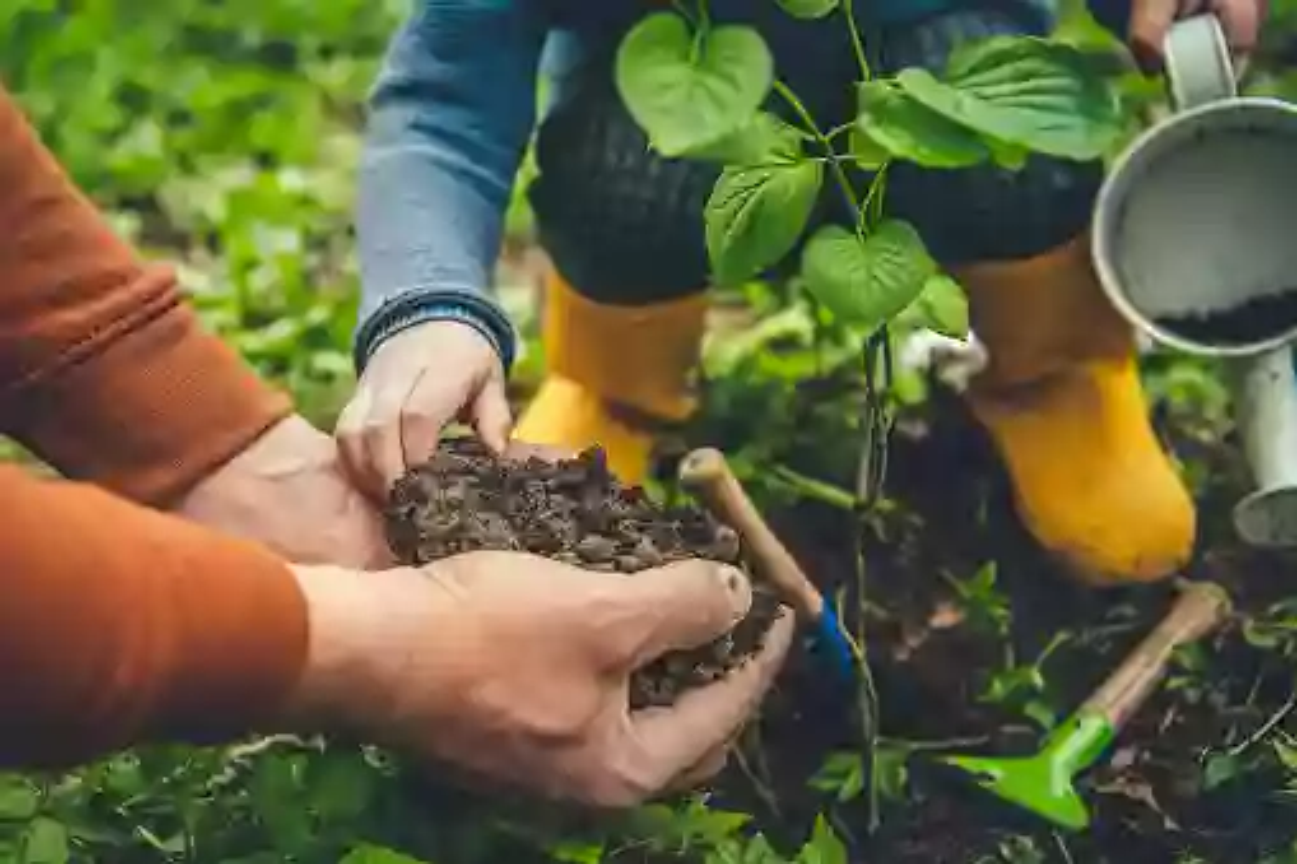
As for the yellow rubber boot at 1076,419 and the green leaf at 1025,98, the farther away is the yellow rubber boot.
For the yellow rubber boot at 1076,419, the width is 7 centimetres.
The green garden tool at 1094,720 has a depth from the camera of 143 centimetres.
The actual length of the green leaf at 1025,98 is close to 8 centimetres.
